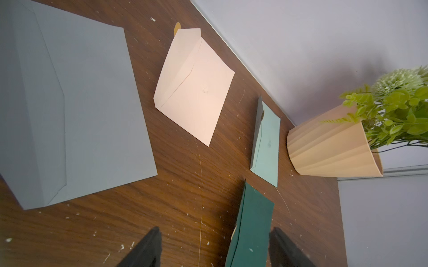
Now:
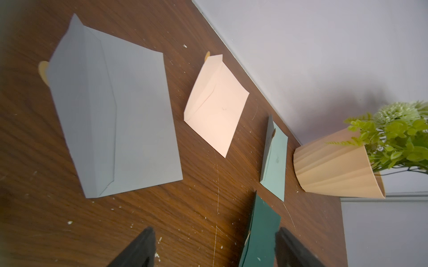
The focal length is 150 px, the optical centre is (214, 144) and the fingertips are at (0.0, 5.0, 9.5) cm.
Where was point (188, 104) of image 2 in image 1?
[159, 87]
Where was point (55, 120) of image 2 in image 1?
out of view
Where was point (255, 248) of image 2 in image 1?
[246, 239]
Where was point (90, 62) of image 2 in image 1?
[22, 42]
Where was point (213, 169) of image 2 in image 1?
[194, 160]
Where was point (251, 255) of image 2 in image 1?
[242, 247]
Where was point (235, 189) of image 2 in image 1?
[221, 179]
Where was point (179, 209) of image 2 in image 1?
[154, 208]
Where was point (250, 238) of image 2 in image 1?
[241, 229]
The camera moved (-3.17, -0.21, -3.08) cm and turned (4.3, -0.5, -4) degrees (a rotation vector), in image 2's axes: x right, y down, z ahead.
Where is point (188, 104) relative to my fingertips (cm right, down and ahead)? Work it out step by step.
In image 1: (159, 87)
Lens distortion: small
Without the rotation = (159, 87) rotated by (-4.3, 0.5, 4) degrees = (165, 96)
Shift in x = 165 - 188 = -23 px
Pixels from centre = 165 - 214 = -49 px
Depth = (focal length * move right - pixels from centre * move ahead) / shift = (150 * (-3.17) - (-49) * (-3.08)) / (-23) = (-475.5 - 150.92) / (-23) = -626.42 / (-23) = 27.2 cm
Right of the camera ≈ -4.6 cm
Down from the camera ≈ -7.0 cm
Offset = (right, down, depth) - fingertips = (-4.6, -7.0, 27.2) - (0.0, 5.0, 9.5) = (-4.6, -12.0, 17.7) cm
Between the fingers? no
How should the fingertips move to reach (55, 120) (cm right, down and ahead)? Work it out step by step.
In image 1: out of view, so can't triangulate
Depth ≈ 16.7 cm
Right of the camera = (x - centre x) * depth / focal length = (55 - 214) * 16.7 / 150 = -17.7 cm
Down from the camera = (y - centre y) * depth / focal length = (120 - 144) * 16.7 / 150 = -2.7 cm
Offset = (right, down, depth) - fingertips = (-17.7, -2.7, 16.7) - (0.0, 5.0, 9.5) = (-17.7, -7.7, 7.2) cm
Between the fingers? no
